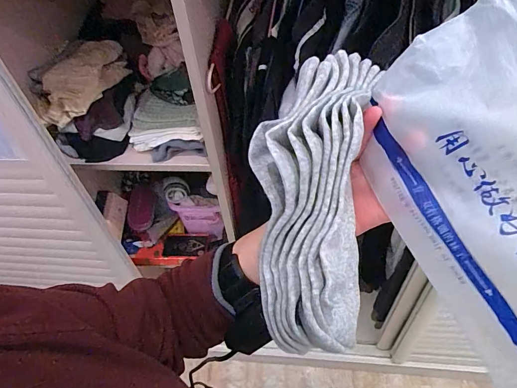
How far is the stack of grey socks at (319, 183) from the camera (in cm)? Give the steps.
Endpoints: (328, 55), (300, 354)
True size ≈ 21.6 cm
Apparent size = √((328 - 300)² + (354 - 55)²) = 300 px
Focal length ≈ 350 px
Depth = focal length · true size / apparent size = 350 · 21.6 / 300 = 25.2 cm
